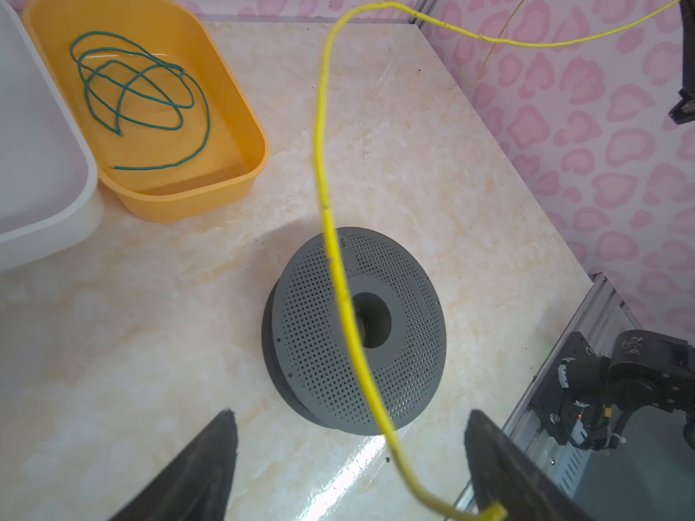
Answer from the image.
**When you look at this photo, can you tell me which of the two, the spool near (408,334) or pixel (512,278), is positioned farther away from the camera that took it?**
pixel (512,278)

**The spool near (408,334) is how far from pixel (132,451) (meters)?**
0.267 meters

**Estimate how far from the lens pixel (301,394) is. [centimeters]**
25.2 centimeters

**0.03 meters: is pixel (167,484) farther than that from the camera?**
yes

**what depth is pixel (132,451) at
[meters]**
0.247 meters

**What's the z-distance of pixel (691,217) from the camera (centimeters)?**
54.0 centimeters

